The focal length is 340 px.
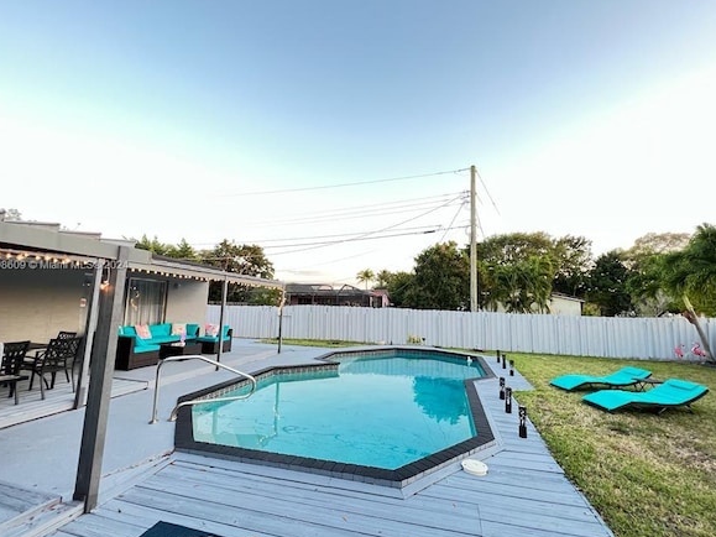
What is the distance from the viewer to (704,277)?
33.8 feet

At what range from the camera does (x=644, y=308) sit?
27.0 m

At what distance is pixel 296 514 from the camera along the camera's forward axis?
262 cm

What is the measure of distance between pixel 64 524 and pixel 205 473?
106 centimetres

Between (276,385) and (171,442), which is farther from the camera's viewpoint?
(276,385)

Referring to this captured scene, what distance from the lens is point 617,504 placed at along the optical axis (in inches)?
111

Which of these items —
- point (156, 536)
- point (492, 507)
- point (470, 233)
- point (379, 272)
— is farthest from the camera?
point (379, 272)

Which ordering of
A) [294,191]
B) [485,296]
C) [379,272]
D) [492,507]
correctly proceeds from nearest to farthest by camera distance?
[492,507]
[294,191]
[485,296]
[379,272]

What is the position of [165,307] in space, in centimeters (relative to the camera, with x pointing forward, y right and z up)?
(1177, -657, -134)

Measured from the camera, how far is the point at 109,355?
2.68 metres

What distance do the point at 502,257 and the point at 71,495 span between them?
34.5 metres

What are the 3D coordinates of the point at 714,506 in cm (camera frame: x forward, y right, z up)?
(287, 305, -204)

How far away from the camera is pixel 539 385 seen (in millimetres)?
7843

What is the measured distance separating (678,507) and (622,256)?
3639 cm

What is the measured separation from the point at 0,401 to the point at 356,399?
5.77 metres

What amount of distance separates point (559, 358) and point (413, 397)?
307 inches

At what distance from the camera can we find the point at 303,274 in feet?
124

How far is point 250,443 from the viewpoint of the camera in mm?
4810

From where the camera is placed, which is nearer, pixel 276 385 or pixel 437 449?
pixel 437 449

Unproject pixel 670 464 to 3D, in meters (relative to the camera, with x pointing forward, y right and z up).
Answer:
(3.73, 3.47, -2.18)

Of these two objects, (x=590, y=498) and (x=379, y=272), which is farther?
(x=379, y=272)

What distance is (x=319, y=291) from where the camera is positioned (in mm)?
30376

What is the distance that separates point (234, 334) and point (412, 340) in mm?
9101
